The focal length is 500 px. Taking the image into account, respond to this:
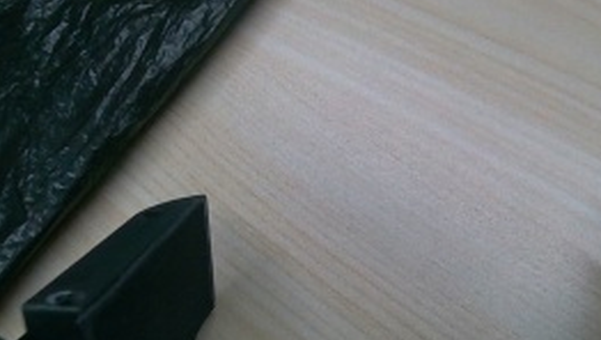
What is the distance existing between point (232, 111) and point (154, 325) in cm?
6.6

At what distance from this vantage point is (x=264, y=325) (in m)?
0.105

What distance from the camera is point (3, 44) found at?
0.144 meters

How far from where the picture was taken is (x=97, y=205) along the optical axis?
121 mm

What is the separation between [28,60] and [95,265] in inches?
3.62

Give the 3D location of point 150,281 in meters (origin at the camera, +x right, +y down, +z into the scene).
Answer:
(-0.021, 0.016, 0.073)

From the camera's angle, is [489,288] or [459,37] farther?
[459,37]

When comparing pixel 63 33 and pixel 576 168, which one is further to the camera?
pixel 63 33

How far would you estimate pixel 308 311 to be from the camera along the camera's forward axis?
0.343 feet

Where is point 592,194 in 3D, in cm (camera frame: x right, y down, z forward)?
(6.7, 0.5, 10.6)

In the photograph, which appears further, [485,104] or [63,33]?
[63,33]

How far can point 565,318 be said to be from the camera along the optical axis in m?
0.096

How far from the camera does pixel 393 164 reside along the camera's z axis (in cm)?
11.6

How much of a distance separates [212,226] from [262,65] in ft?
0.149

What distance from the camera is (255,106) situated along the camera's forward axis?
12.8cm

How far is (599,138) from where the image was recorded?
11.1cm

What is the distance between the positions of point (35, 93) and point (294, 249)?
0.078m

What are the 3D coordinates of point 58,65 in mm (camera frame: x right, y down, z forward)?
(-62, -27, 139)

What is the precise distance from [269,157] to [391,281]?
0.135 feet

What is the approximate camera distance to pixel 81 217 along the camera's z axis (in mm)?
121

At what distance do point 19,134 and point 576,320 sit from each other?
5.30 inches
